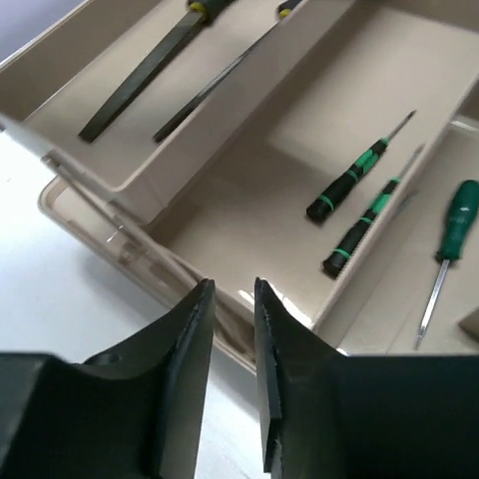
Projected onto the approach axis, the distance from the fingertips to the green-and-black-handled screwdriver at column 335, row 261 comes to nine centimetres.
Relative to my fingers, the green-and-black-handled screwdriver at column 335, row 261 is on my right.
